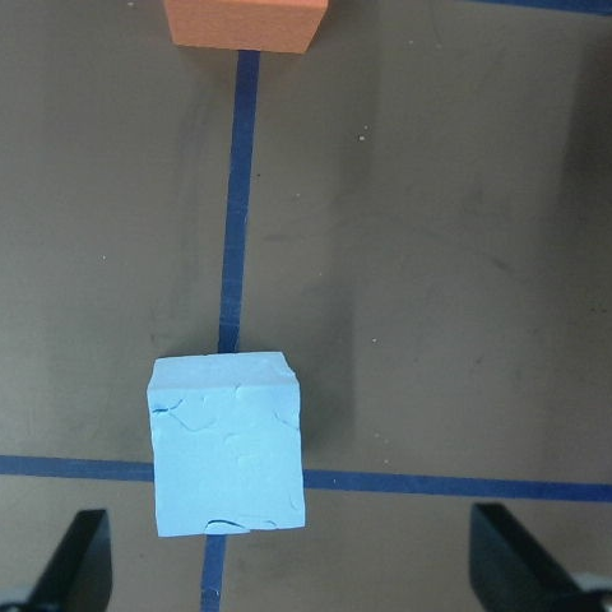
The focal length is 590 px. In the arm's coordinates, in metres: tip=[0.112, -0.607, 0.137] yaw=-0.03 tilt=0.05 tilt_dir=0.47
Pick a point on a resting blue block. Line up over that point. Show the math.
Resting blue block: pixel (223, 411)
Where the gripper would land: (266, 441)
Offset right in the picture ≈ -0.017 m
Offset up in the picture ≈ 0.012 m
Picture right, in the arm's axes = (cos(yaw), sin(yaw)) = (cos(-0.03), sin(-0.03)) = (1.000, -0.030)
Picture up, in the arm's axes = (-sin(yaw), cos(yaw)) = (0.030, 1.000)
Move = offset right * picture right + offset up * picture up = -0.017 * (1.000, -0.030) + 0.012 * (0.030, 1.000) = (-0.017, 0.013) m
Goal = tip + move = (0.112, -0.607) + (-0.017, 0.013) = (0.095, -0.594) m
Length of the move = sqrt((-0.017)^2 + 0.013^2) = 0.021 m
Lined up already (within 0.02 m)? 0.021 >= 0.02, so no
